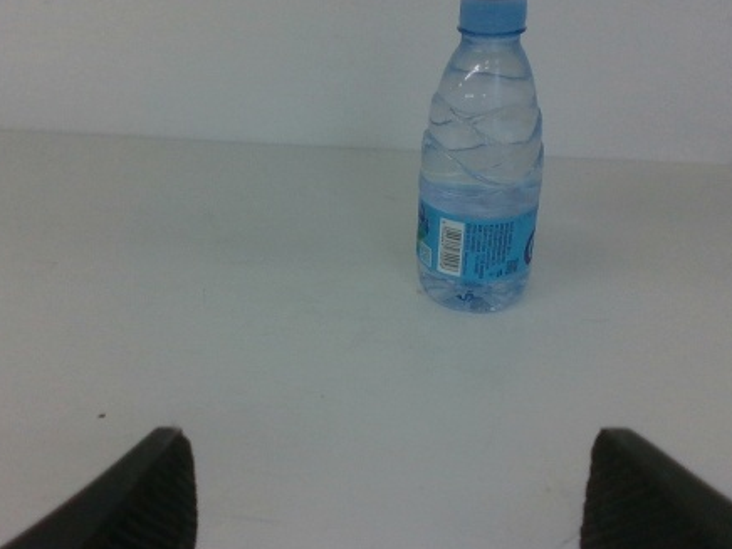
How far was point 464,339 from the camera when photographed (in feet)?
1.327

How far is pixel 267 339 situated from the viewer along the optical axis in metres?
0.405

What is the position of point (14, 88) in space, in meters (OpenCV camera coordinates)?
(-0.306, -0.162, 0.660)

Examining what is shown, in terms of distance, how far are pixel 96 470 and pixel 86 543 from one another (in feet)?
0.858

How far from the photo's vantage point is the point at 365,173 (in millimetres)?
605

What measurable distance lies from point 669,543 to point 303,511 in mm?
228

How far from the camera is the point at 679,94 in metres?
0.593

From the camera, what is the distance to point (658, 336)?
0.407 m

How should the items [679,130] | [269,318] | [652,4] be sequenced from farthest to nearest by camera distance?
[679,130] → [652,4] → [269,318]

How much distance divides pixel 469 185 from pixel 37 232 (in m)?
0.301

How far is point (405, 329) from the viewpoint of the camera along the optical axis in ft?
1.353

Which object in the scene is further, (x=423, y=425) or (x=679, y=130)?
(x=679, y=130)

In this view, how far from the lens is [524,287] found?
1.427 feet

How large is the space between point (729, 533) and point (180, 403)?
0.305 metres

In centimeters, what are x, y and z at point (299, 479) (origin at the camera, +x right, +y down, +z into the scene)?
(-2.8, 8.5, 31.6)

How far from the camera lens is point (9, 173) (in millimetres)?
595

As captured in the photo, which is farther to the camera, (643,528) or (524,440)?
(524,440)
